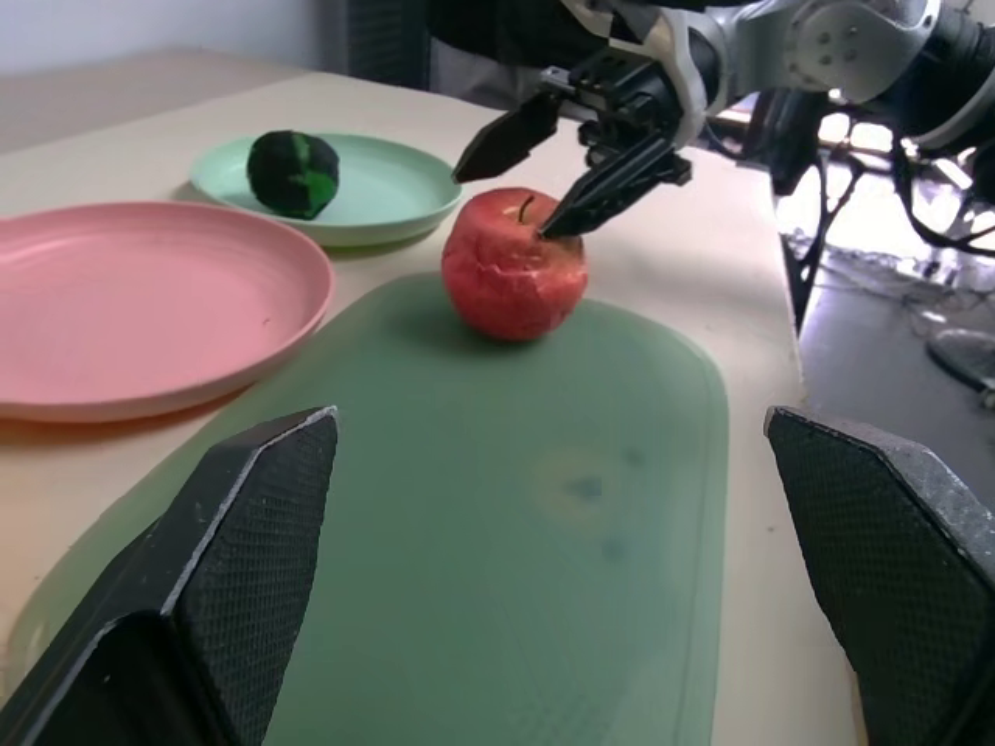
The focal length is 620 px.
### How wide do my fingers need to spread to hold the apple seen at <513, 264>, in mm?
The apple seen at <513, 264> is roughly 73 mm across.

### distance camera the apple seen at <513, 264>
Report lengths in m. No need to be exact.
In this image, the depth of the apple seen at <513, 264> is roughly 0.29 m.

